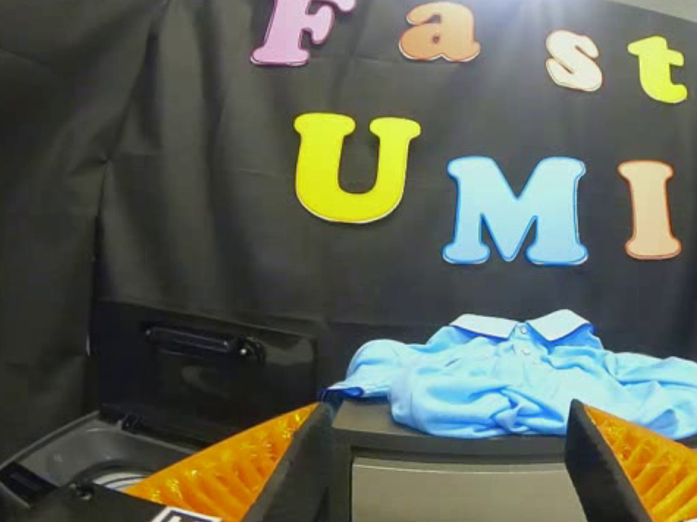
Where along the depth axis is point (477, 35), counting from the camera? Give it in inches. 44.5 in.
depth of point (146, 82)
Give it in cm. The camera is 111.2 cm from point (146, 82).
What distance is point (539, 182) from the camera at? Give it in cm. Somewhere near 105.6 cm.
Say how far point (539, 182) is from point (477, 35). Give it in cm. Around 51.8 cm, point to point.
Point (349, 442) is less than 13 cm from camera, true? no
